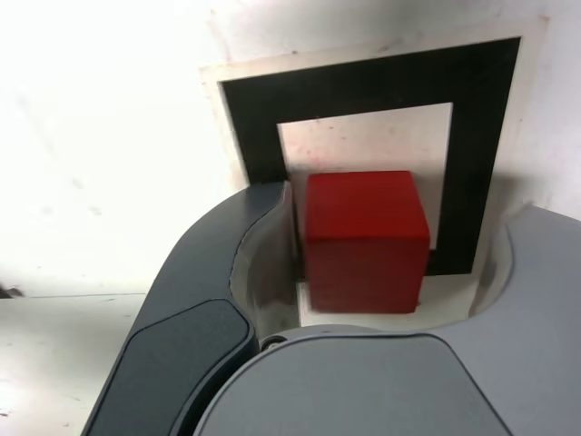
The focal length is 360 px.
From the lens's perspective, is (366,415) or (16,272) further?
(16,272)

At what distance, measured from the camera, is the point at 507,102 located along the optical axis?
120mm

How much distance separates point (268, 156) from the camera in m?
0.142

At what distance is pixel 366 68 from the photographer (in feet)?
0.386

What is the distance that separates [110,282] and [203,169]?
103mm

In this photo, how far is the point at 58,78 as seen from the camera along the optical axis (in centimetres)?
12.9

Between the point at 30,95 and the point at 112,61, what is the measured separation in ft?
0.128

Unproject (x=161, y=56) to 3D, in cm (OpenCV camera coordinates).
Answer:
(-4.3, -5.5, 12.1)

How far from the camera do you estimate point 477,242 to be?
16.0 cm

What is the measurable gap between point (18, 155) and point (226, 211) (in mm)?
112

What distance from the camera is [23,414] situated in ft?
1.133

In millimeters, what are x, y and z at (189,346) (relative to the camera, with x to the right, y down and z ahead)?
(-19, 24, 67)

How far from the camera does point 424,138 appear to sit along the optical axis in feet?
0.431

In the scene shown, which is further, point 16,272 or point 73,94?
point 16,272

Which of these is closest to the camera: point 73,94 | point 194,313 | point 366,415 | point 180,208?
point 366,415

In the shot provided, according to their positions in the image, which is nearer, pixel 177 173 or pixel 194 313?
pixel 194 313

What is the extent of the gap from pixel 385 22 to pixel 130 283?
7.09 inches

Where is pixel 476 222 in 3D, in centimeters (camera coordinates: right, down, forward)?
(8.2, 0.2, 15.3)

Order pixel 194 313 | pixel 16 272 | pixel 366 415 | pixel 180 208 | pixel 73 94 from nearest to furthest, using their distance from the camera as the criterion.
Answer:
pixel 366 415, pixel 194 313, pixel 73 94, pixel 180 208, pixel 16 272

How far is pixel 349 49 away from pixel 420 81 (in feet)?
0.088

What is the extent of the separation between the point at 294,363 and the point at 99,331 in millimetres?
226

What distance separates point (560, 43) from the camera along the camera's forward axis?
0.108 m

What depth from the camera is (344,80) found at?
0.120m
